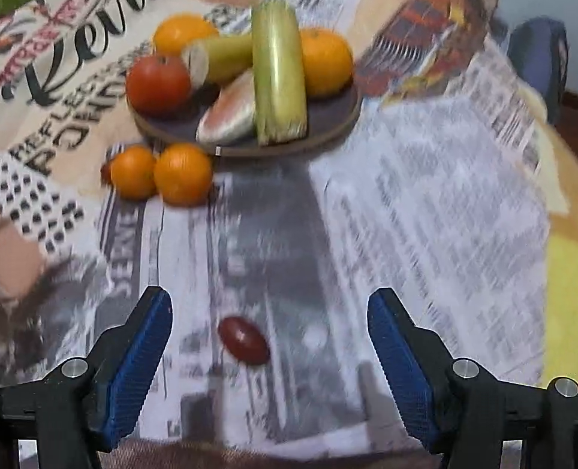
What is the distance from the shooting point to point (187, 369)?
0.575 feet

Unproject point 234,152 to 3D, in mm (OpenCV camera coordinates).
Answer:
(-35, -52, 232)

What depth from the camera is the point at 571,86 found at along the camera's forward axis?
123.1 centimetres

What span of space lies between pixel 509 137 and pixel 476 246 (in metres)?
0.130

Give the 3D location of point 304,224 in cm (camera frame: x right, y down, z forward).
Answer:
(0.9, -0.6, 22.9)

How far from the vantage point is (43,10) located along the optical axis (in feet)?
1.219

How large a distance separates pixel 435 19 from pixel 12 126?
49.9cm

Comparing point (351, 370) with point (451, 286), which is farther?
point (451, 286)

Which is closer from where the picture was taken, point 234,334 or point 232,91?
point 234,334

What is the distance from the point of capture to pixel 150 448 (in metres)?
0.144

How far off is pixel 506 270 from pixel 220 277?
180 mm

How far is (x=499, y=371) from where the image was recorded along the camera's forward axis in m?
0.171

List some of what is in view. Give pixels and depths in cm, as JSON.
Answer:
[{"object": "printed newspaper-pattern cloth", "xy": [428, 197], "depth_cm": 24.2}, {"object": "red tomato", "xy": [158, 84], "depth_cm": 23.4}, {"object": "pale sweet potato", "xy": [227, 116], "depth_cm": 24.7}, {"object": "dark round plate", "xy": [335, 119], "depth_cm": 26.6}]

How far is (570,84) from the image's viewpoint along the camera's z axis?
4.017 feet

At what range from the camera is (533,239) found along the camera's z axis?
0.224 m

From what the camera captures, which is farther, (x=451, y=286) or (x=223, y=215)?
(x=223, y=215)

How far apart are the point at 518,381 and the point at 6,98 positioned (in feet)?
1.614

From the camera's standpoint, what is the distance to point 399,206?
237 millimetres
